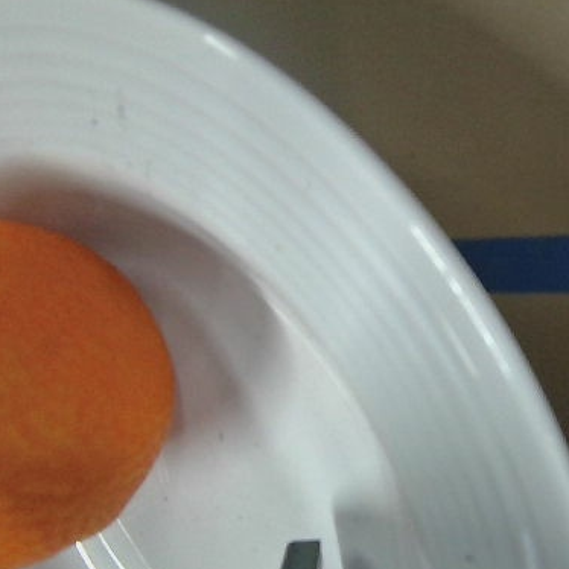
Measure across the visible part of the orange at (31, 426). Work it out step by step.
Physical size: about 6.4 cm
Opposite edges: (31, 225), (31, 563)
Size in pixels = 563 - 225 = 338 px
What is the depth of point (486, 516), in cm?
10.0
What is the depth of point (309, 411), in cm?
14.3
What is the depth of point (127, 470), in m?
0.135
